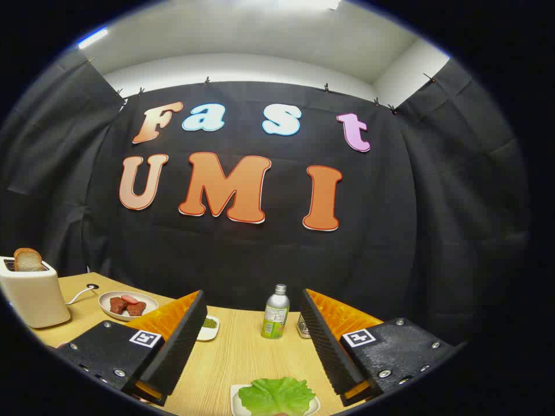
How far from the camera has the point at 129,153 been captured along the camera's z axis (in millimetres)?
811

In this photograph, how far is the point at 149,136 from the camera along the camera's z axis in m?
0.834

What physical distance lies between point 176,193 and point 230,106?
2.006ft

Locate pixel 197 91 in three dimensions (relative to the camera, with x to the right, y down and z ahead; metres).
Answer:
(-0.477, -0.865, 0.911)

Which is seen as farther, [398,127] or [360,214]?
[398,127]

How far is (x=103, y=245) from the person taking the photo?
0.723 metres

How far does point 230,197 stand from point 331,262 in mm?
520

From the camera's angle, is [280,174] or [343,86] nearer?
[280,174]

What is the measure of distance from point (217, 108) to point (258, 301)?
1.118 metres

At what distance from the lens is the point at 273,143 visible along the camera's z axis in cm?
83.0

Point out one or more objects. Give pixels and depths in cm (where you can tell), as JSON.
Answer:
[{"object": "white toaster", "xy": [32, 290]}, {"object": "small white dish", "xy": [208, 327], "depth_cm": 39.5}, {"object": "small white tray", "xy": [236, 401]}, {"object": "wooden table", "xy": [240, 352], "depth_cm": 31.2}, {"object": "plate", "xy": [128, 305], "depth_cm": 36.1}, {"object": "leafy greens", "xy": [277, 396]}]

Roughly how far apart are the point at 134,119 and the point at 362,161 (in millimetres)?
1399

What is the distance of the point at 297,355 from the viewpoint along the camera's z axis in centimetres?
31.9

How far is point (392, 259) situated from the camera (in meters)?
0.745

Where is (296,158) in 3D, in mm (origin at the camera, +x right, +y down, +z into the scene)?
(87, -255, 818)

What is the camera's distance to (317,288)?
0.712 meters

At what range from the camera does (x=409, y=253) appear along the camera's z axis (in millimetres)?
755
